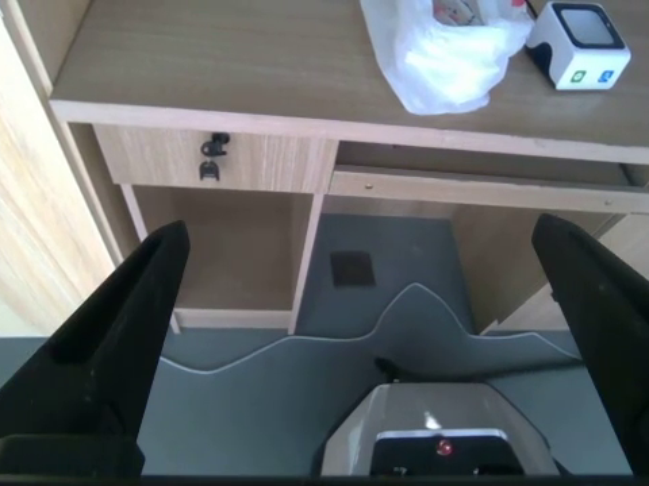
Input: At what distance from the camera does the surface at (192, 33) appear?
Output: Looking through the camera, the surface at (192, 33) is about 54.0 cm away.
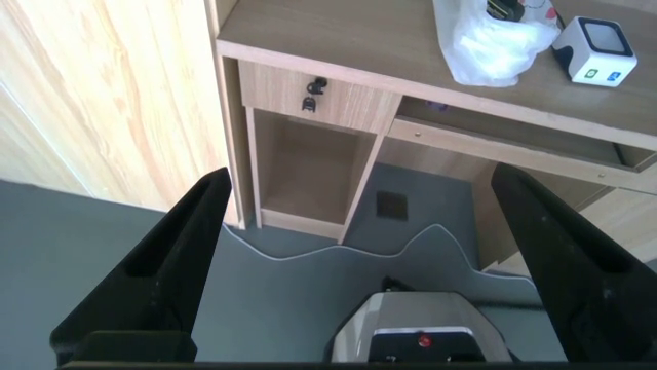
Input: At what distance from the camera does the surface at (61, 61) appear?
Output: Looking through the camera, the surface at (61, 61) is about 58.7 cm away.
